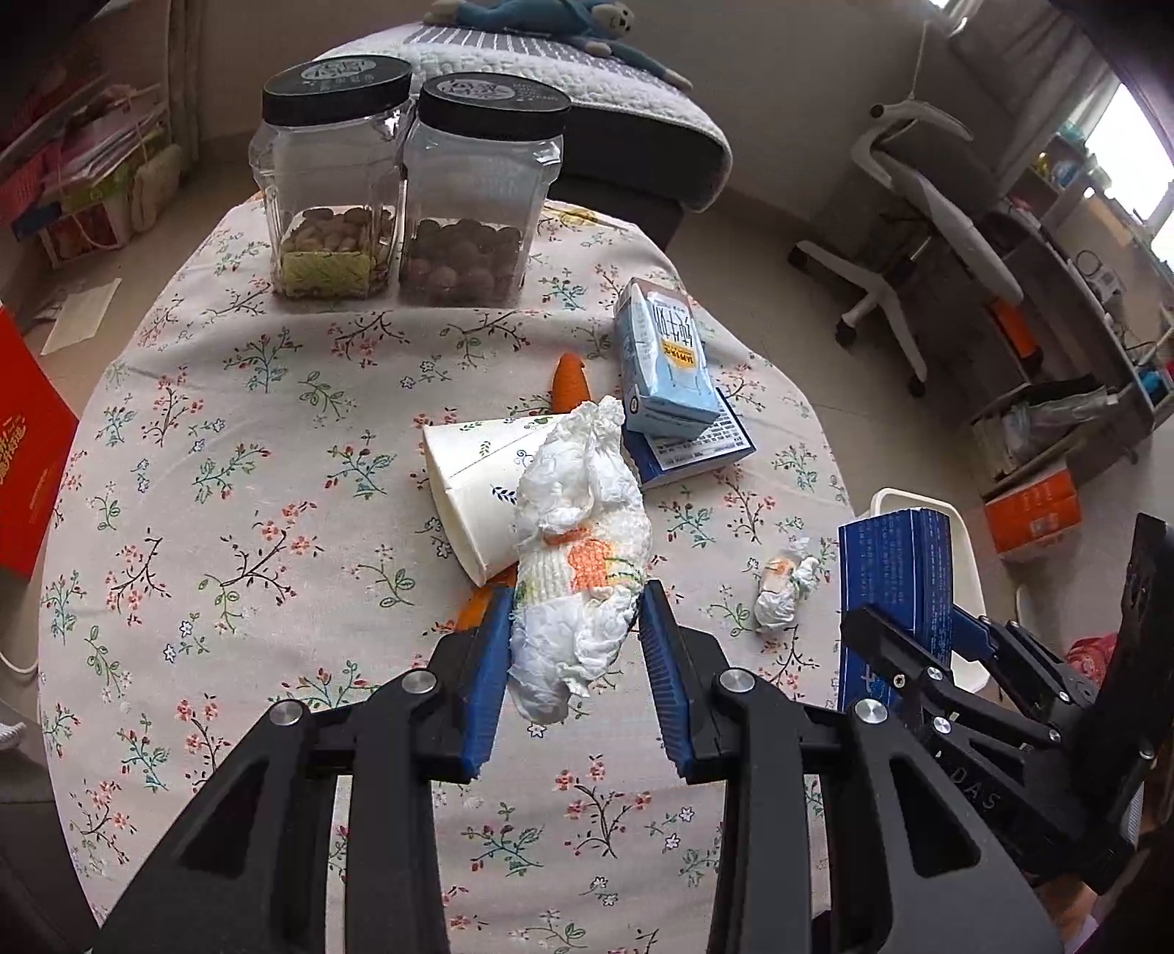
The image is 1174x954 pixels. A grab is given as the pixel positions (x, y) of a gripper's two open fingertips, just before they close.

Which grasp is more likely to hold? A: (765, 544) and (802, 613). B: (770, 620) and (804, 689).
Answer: A

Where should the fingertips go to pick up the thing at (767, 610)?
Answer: [[746, 567], [807, 611]]

